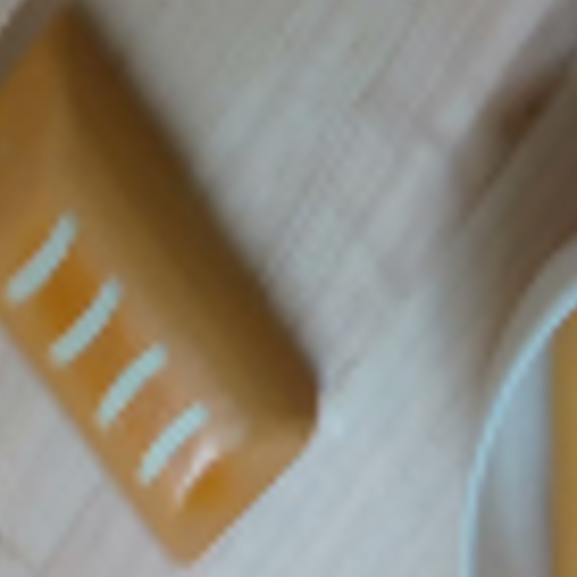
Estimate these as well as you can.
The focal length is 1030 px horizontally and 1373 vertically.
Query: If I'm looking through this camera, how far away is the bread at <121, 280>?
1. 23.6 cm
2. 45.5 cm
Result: 1.
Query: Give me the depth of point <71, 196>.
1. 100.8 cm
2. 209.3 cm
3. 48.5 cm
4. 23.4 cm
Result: 4.
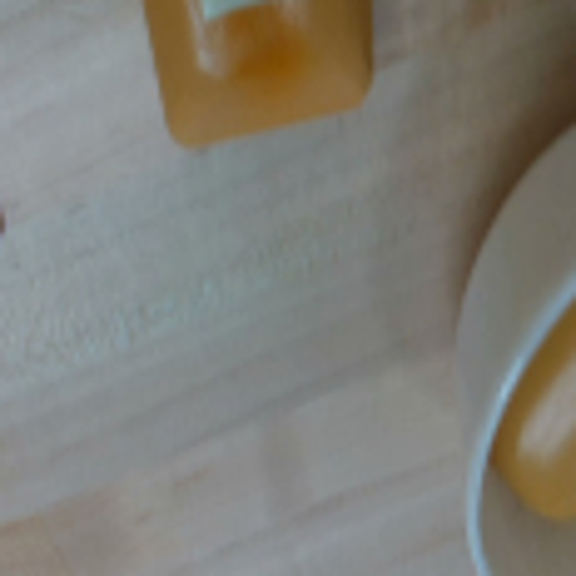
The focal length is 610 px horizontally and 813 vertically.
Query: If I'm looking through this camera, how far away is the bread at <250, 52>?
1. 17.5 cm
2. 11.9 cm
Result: 2.
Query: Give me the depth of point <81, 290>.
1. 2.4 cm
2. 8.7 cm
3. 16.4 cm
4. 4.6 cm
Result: 3.
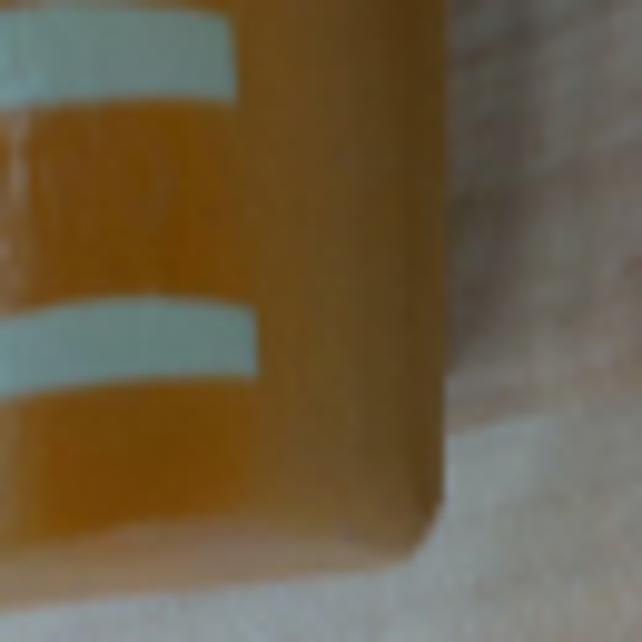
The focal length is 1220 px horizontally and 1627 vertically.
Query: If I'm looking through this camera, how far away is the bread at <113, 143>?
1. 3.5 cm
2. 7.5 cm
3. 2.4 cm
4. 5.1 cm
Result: 2.
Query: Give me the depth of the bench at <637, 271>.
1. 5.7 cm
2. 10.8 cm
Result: 2.
